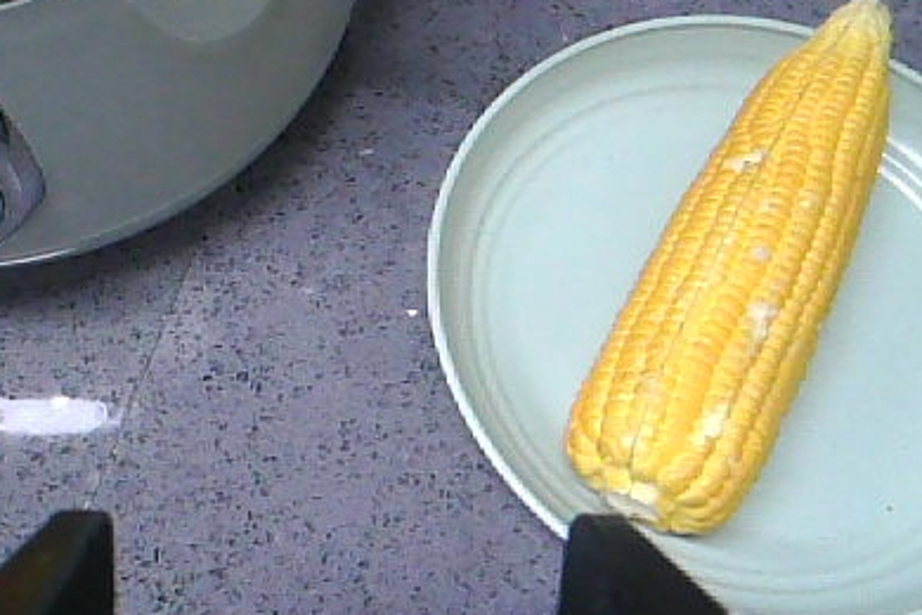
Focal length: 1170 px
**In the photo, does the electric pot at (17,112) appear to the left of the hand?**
yes

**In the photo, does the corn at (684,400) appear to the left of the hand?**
no

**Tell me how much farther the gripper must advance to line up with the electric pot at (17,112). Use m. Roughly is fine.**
0.18 m

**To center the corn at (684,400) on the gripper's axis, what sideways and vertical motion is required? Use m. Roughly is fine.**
right 0.09 m and down 0.06 m

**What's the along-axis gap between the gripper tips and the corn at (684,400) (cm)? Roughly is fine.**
18 cm

